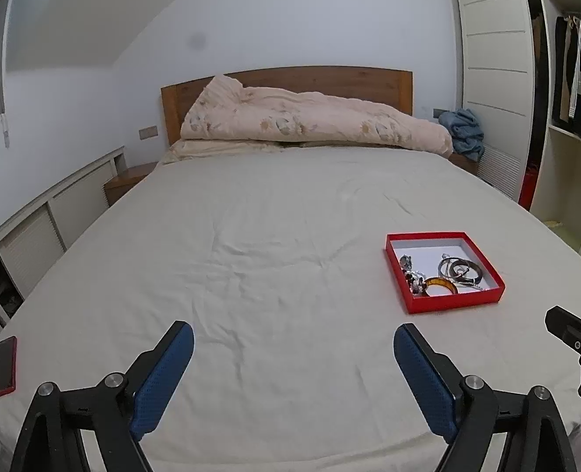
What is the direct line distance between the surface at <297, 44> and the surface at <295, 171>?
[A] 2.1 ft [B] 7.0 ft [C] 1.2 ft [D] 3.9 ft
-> D
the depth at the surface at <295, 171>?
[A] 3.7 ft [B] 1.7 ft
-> A
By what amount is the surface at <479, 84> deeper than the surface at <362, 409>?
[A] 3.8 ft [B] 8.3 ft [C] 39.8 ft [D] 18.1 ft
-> A
